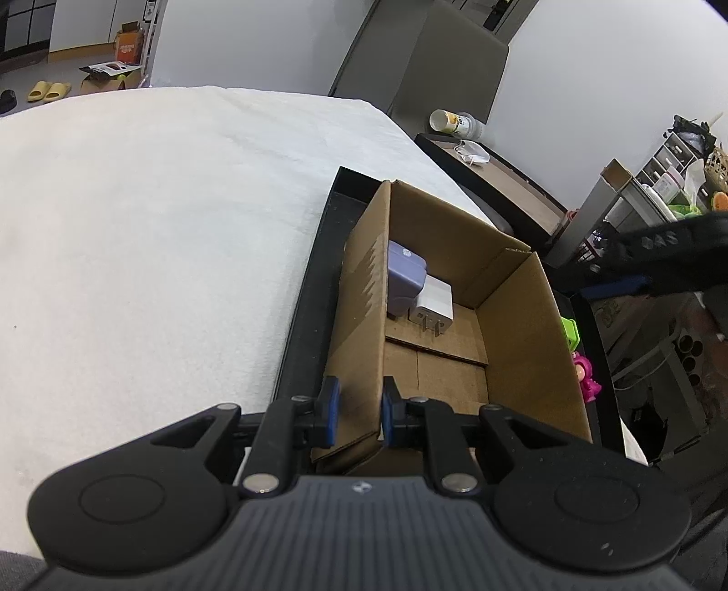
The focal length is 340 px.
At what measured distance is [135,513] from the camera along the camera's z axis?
1.64 inches

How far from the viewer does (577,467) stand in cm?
5.5

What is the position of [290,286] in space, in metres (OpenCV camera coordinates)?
(-0.060, -0.015, 0.280)

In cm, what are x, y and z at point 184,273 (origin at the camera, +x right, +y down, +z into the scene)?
(-14.2, -2.4, 24.3)

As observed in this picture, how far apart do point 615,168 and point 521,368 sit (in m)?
0.377

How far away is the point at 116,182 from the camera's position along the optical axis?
0.265m

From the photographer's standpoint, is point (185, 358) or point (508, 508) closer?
point (508, 508)

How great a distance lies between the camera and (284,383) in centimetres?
22.0

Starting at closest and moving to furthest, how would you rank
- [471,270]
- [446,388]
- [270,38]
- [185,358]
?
1. [185,358]
2. [446,388]
3. [471,270]
4. [270,38]

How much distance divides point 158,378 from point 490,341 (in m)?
0.281

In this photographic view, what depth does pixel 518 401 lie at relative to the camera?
246mm

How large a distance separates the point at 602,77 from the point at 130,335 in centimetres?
116.8

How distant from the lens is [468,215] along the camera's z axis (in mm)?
269

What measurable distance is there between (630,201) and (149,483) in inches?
23.09

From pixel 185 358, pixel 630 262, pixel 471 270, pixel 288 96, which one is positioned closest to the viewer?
pixel 630 262

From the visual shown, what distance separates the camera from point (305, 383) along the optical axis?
0.742 feet

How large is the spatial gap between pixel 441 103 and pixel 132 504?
39.71 inches

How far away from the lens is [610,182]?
0.390 meters

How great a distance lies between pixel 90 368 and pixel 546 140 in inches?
44.58

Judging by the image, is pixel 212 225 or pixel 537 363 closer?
pixel 537 363

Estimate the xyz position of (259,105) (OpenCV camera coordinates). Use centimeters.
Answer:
(-17.0, -33.0, 47.4)

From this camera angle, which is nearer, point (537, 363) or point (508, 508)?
point (508, 508)

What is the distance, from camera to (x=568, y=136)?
0.775 metres
